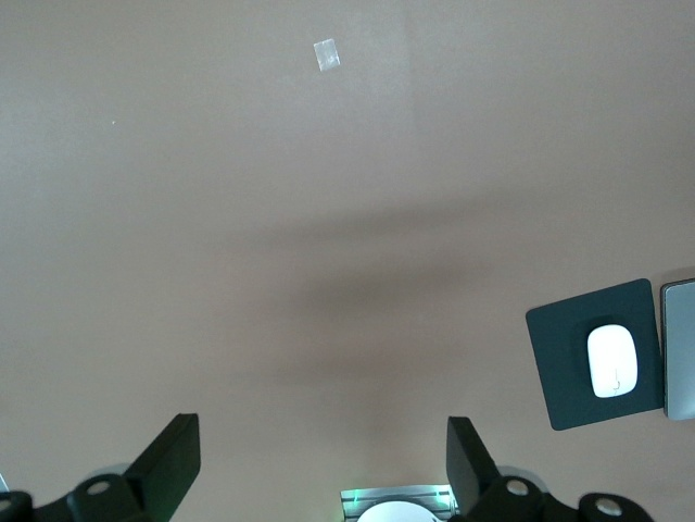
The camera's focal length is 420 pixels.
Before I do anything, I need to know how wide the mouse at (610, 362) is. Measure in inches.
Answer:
Around 2.5 in.
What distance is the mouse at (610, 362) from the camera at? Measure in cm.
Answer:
Around 56.8 cm.
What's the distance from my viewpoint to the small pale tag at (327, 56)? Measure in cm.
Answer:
Around 48.4 cm.
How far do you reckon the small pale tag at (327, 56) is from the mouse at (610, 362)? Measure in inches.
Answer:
Around 21.3 in.
